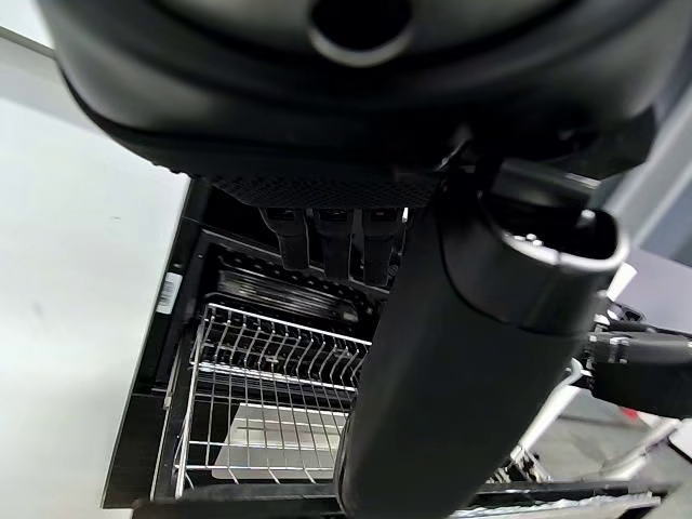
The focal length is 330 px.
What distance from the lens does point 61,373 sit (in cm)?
43.9

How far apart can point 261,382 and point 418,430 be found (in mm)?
517

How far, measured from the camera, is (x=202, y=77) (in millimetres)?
49

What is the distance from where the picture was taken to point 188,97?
53 mm

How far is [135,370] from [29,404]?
142 mm

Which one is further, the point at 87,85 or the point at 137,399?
the point at 137,399

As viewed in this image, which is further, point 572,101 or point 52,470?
point 52,470

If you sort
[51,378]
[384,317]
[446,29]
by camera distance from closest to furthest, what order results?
[446,29] < [384,317] < [51,378]

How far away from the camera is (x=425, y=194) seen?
76mm

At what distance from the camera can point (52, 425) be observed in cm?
46.8

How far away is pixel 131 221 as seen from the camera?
0.385 metres

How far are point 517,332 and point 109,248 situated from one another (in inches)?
18.41

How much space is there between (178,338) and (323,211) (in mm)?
455

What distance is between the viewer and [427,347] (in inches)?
2.80

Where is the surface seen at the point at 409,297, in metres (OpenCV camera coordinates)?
(0.011, 0.006, 0.075)

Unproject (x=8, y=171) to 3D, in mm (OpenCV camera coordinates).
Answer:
(-360, -104, 325)

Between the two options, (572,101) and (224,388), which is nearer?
(572,101)

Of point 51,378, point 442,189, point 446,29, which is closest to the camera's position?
point 446,29

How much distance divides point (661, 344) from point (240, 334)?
51.8cm

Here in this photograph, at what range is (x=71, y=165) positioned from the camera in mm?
341

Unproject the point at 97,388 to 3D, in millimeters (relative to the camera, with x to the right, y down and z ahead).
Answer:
(-379, 165, 467)

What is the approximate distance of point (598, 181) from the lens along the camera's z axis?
0.060 metres

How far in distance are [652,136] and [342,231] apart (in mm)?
94
